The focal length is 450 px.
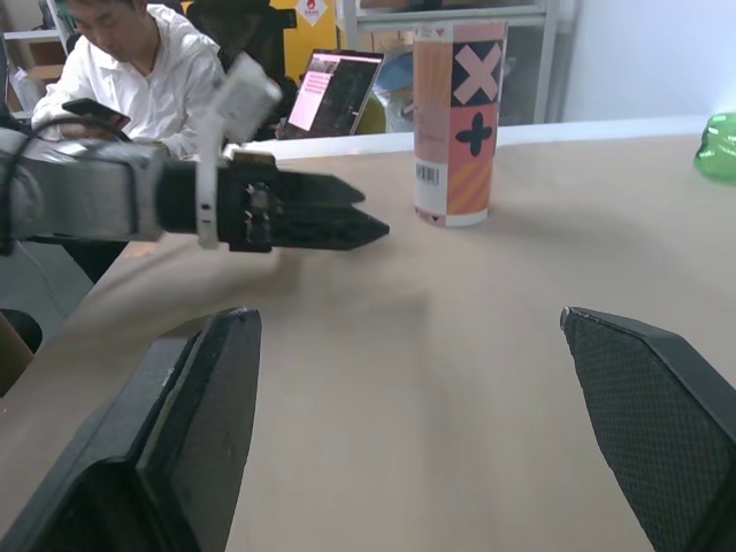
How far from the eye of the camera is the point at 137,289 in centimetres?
30.4

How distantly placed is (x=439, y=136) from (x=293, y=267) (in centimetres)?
14.9

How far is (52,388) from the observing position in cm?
22.6

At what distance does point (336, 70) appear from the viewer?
955 millimetres

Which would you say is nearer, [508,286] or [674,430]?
[674,430]

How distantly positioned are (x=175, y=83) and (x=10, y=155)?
86.6 cm

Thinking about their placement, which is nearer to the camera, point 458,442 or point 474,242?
point 458,442

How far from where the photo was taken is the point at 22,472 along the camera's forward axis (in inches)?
7.24

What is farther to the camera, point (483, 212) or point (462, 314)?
point (483, 212)

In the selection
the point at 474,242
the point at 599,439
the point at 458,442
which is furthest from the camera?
the point at 474,242

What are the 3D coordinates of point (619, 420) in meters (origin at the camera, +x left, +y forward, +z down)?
(-0.045, 0.081, 0.026)

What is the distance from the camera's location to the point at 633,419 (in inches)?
3.02

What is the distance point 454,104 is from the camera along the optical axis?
0.327 meters

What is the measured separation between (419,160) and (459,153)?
3.6cm

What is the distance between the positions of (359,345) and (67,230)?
201 mm

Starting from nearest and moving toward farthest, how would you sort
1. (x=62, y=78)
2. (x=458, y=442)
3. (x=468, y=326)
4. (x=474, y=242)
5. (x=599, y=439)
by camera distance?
1. (x=599, y=439)
2. (x=458, y=442)
3. (x=468, y=326)
4. (x=474, y=242)
5. (x=62, y=78)

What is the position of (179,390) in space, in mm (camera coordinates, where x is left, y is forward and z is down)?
(27, 64, 16)

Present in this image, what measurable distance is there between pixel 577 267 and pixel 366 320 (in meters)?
0.155

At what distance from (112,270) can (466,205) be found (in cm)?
27.6

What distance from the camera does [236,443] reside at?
0.078m

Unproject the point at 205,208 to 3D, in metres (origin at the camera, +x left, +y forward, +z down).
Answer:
(0.104, 0.282, -0.044)

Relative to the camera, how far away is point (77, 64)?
3.255 feet

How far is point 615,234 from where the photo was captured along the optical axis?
13.73 inches
